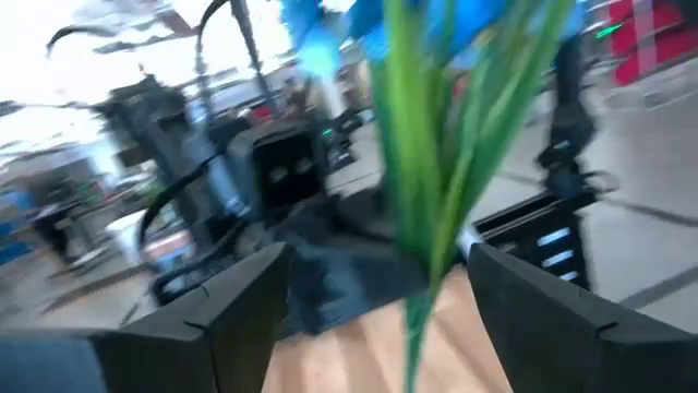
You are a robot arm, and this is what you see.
The depth of the green stems at (430, 207) is 13 centimeters.
Comparing how far pixel (315, 376) and pixel (394, 277) are from the camera, the farther is pixel (315, 376).
Of pixel (313, 266) and pixel (618, 224), the one with the larger depth is pixel (618, 224).
The camera depth at pixel (599, 194) is 60 centimeters.
In this image, the depth of pixel (420, 161) is roughly 13 centimeters.
The camera sees pixel (509, 343) at a depth of 8 centimeters.
The distance from the green stems at (430, 207) to pixel (599, 194) is 62 centimeters.
